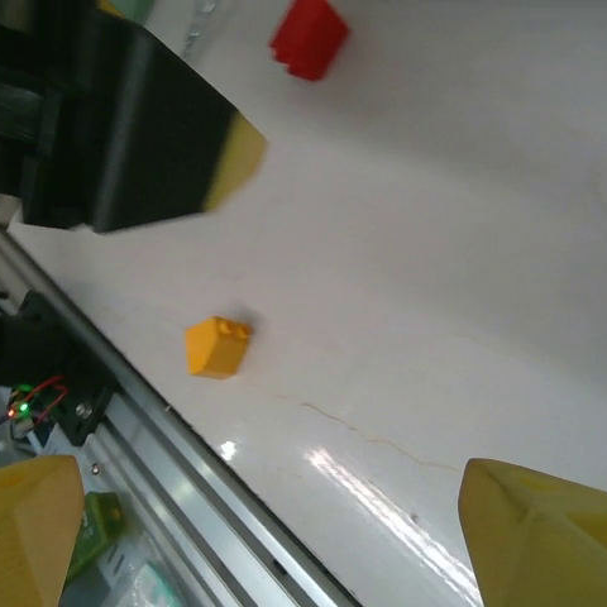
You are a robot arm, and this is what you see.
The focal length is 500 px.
Input: How far from the camera would you say the rail is? No need to be exact.
Output: 379 mm
Input: Do you know how wide the yellow lego @ <216, 345> is? No need to be exact.
Output: 41 mm
Input: The yellow lego @ <216, 345> from the red lego @ <309, 36>, distance? No need to be exact.
Output: 211 mm
